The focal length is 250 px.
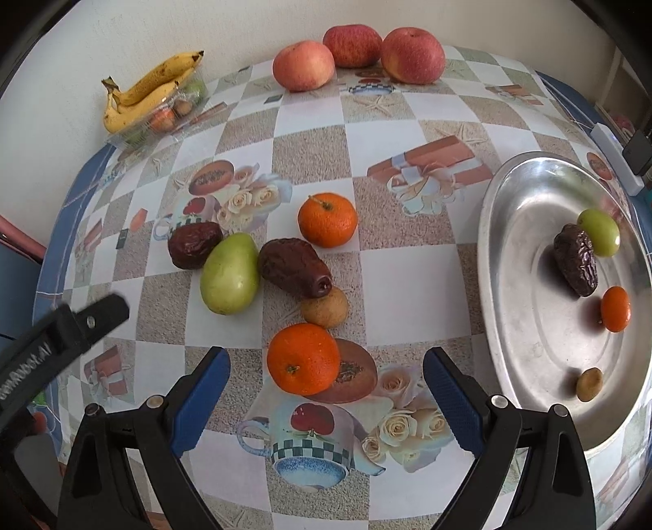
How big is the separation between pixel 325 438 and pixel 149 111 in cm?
42.3

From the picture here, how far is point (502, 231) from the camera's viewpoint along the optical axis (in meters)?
0.14

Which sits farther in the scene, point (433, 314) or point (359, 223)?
point (359, 223)

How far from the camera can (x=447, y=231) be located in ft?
0.50

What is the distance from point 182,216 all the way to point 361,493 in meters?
0.26

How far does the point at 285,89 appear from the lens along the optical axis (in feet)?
0.80

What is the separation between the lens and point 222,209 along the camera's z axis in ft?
0.63

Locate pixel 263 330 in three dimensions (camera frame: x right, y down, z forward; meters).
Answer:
(-0.040, 0.032, 0.156)

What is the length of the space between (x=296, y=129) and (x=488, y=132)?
0.18 metres

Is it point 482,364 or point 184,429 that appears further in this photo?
point 482,364

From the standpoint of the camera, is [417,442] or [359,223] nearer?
[417,442]

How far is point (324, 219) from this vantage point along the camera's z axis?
14.1 centimetres

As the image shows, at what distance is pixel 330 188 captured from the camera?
0.18 m

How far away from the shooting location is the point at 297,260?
0.13 metres

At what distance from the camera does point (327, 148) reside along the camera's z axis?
0.19 metres

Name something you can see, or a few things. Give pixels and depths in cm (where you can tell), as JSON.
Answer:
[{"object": "small round brown fruit", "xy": [325, 307], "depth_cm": 13.1}, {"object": "pale green pear-shaped fruit", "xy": [230, 274], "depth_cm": 13.5}, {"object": "small green fruit", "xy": [599, 232]}, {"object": "round silver metal tray", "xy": [514, 261], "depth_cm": 13.6}, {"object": "wrinkled dark brown date", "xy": [294, 267], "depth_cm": 12.6}, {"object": "small mandarin", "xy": [615, 309]}]

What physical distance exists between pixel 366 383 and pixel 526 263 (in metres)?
0.14

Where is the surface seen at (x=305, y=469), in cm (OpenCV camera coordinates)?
(-1.2, 11.6, 12.2)
